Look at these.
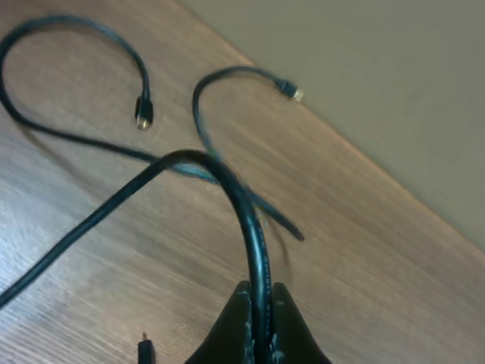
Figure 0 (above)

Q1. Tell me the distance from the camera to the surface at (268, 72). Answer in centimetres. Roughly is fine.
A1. 40 cm

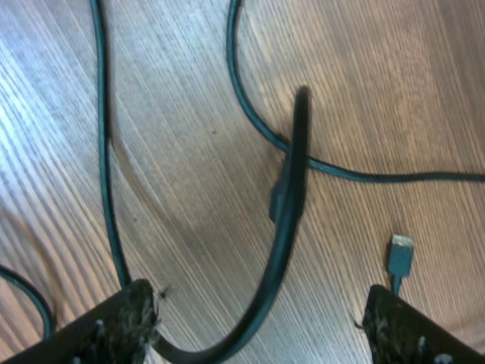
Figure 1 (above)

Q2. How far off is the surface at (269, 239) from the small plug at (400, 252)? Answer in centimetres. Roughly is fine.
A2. 9 cm

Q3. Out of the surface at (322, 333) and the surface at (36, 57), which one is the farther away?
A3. the surface at (322, 333)

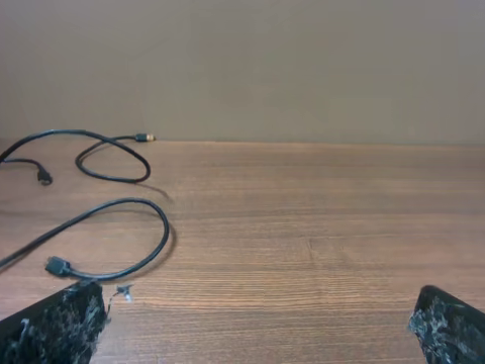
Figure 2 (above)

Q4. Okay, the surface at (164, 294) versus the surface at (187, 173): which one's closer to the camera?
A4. the surface at (164, 294)

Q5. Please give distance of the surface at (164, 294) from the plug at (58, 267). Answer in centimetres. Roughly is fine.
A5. 11 cm

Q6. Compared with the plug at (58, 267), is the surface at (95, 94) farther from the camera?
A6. yes

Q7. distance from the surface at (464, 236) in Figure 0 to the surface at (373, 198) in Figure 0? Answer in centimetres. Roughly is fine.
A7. 17 cm

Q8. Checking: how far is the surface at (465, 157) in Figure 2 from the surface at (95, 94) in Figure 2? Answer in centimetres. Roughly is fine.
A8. 68 cm

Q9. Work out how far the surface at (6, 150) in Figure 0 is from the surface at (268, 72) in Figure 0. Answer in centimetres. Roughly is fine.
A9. 28 cm

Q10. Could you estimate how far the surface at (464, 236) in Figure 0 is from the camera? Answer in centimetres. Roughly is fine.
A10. 44 cm

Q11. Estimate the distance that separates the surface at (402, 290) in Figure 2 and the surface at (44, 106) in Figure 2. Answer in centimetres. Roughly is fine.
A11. 63 cm

